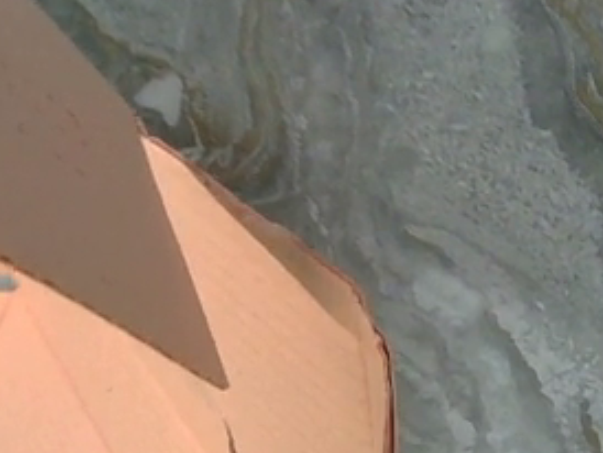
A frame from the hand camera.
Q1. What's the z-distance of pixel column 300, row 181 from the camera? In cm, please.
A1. The depth is 31 cm.

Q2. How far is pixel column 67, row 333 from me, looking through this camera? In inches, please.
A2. 12 in, roughly.

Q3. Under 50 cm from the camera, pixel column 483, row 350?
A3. Yes.

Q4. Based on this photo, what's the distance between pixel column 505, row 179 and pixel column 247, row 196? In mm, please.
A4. The distance is about 92 mm.

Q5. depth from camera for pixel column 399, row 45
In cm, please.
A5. About 31 cm.

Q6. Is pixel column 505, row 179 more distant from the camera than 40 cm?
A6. No.

